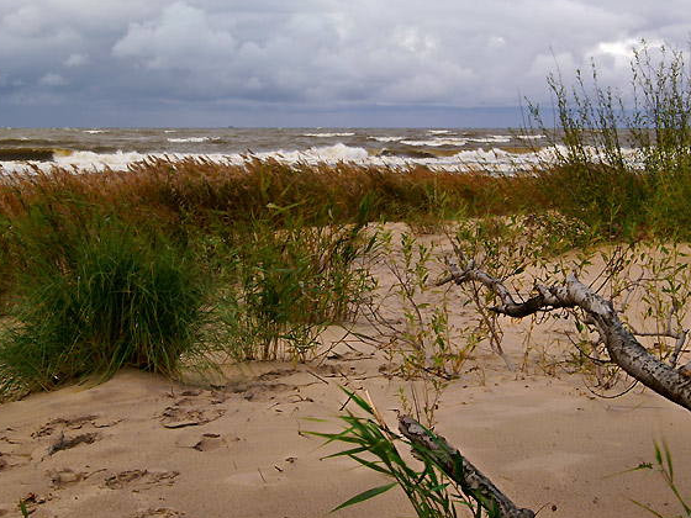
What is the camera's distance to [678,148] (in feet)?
22.7

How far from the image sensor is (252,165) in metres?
9.17

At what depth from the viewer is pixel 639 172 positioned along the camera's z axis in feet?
24.6

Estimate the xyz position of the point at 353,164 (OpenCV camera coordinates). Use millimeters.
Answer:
(125, -1468, 11026)

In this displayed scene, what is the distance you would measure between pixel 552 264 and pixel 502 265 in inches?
56.1

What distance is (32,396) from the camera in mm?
3641

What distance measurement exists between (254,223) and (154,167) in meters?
3.89

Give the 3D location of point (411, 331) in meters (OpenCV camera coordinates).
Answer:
(0.44, 0.48, 4.68)

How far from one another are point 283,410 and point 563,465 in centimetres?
130

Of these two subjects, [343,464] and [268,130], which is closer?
[343,464]

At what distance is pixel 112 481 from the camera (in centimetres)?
260

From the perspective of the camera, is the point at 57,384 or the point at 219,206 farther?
the point at 219,206

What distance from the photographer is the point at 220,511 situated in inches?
91.1

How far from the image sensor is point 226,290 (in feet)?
14.6

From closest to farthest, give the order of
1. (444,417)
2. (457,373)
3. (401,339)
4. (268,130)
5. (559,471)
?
1. (559,471)
2. (444,417)
3. (457,373)
4. (401,339)
5. (268,130)

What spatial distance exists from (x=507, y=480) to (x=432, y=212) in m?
6.51

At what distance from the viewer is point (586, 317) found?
2667 millimetres

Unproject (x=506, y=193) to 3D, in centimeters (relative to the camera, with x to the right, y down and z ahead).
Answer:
(221, -91, 973)

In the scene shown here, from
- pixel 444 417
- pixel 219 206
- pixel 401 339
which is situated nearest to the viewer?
pixel 444 417

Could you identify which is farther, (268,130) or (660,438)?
(268,130)

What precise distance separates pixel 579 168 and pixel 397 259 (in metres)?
2.16

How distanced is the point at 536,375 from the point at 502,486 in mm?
1387

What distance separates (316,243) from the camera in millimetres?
4953
